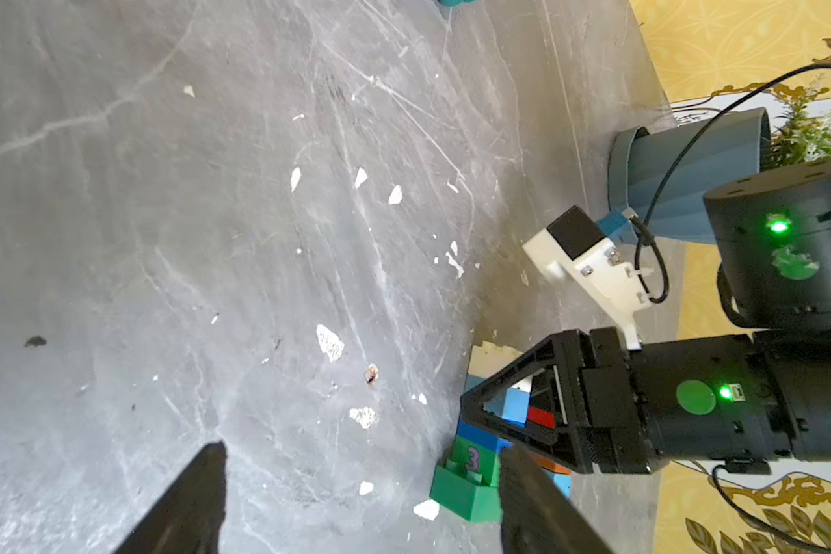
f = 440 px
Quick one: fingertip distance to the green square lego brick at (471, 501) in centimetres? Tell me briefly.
About 21.2cm straight-line.
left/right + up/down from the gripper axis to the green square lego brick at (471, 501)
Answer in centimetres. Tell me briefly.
The gripper should go 7.1cm to the right and 17.2cm down.
